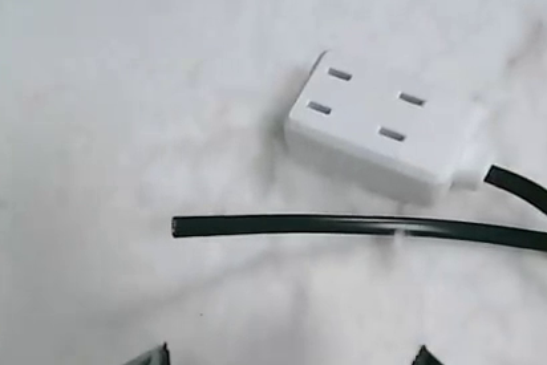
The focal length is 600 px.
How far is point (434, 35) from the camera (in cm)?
18.6
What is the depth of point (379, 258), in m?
0.167
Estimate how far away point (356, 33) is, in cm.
19.2
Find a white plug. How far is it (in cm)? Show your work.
Location: (369, 124)
Opposite edges: (299, 97), (487, 172)
Span in the image = √((487 − 299)² + (172 − 97)²) = 202 px
True span ≈ 5.3 cm
Distance = focal length × true span / span in the image = 600 × 5.3 / 202 = 15.7 cm
